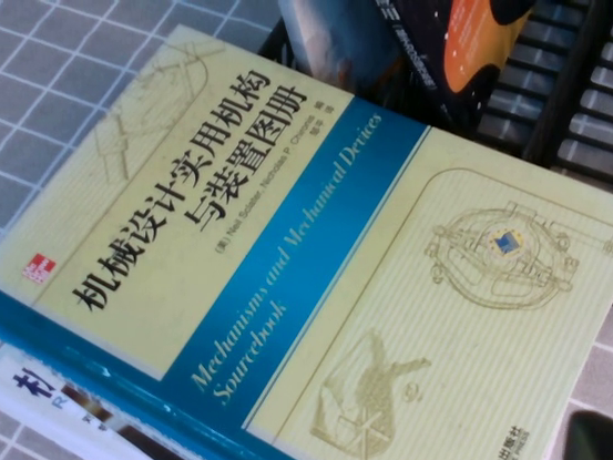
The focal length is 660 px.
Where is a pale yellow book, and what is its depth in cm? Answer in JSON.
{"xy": [340, 299], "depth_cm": 30.1}
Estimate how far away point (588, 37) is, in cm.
40.3
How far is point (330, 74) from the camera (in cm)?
39.2
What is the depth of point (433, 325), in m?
0.293
